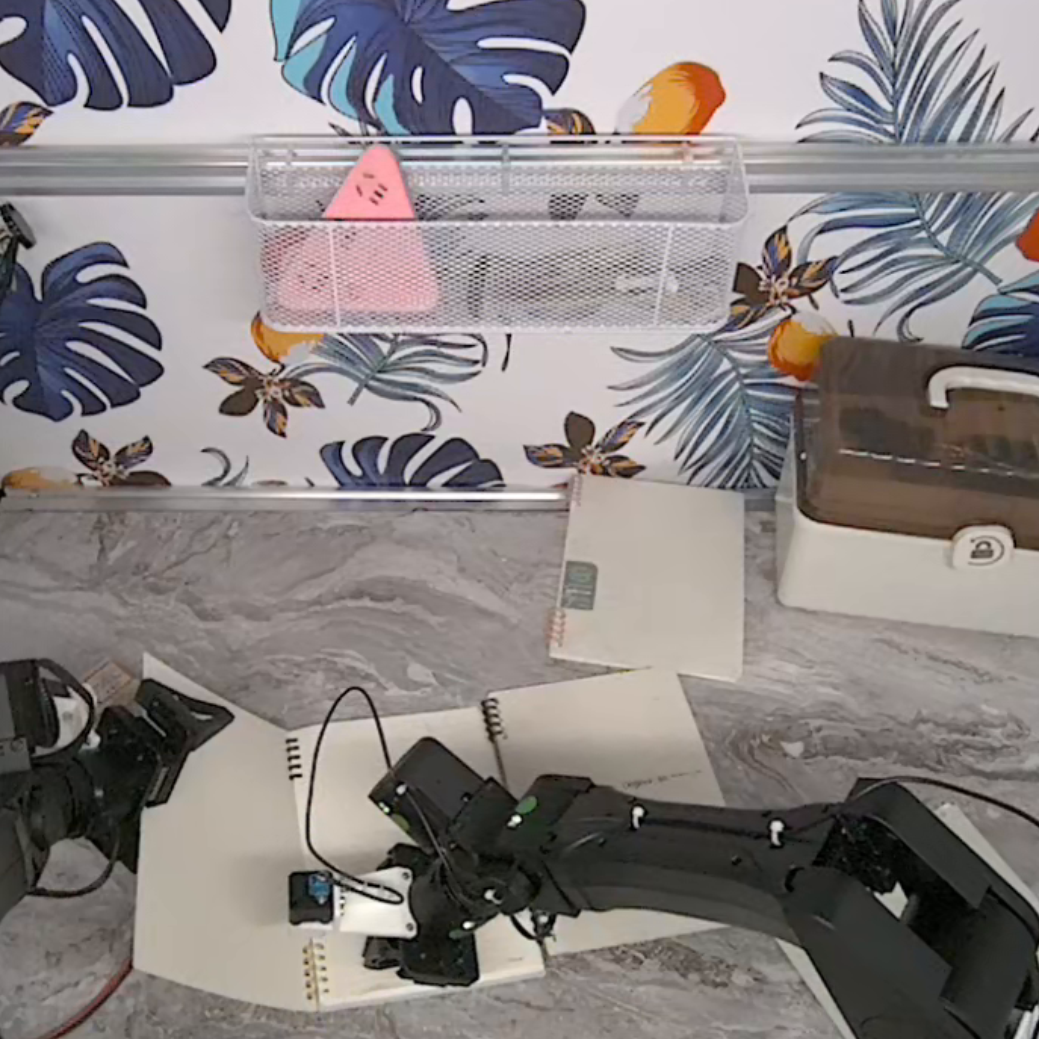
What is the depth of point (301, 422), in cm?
120.9
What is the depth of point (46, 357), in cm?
114.4
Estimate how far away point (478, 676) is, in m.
1.09
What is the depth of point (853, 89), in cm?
91.4
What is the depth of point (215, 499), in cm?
129.2
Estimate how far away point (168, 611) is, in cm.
114.3
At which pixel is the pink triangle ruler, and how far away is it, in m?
(369, 257), 0.887 m
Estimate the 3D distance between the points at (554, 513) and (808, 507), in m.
0.29
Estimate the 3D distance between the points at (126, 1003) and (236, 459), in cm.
60.5
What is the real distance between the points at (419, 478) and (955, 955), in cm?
85.0
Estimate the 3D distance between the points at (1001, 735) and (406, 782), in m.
0.62
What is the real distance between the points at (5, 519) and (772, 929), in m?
0.98
